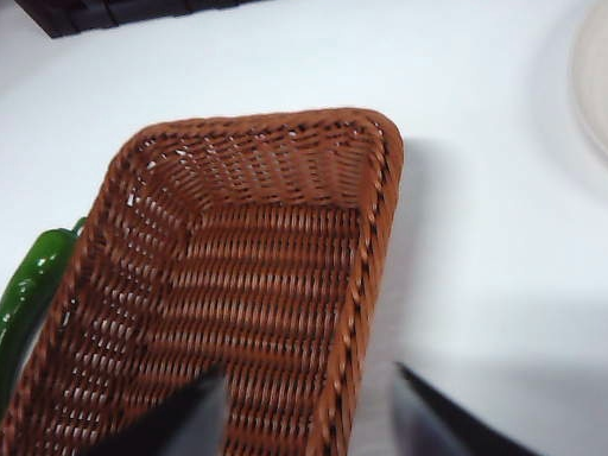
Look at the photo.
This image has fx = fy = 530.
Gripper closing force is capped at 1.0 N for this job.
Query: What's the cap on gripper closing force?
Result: 1.0 N
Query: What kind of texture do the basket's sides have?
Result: They have a woven, wicker-like texture with small gaps.
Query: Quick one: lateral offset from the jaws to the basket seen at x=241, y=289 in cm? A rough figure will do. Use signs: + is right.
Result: -4
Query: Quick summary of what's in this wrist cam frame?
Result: An empty brown woven basket sits on a white surface with a shiny green pepper to its left, part of a pale round item at the right edge, a dark object at the top left and blurry gripper fingers at the bottom.
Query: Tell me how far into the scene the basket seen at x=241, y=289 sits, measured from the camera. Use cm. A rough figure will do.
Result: 34
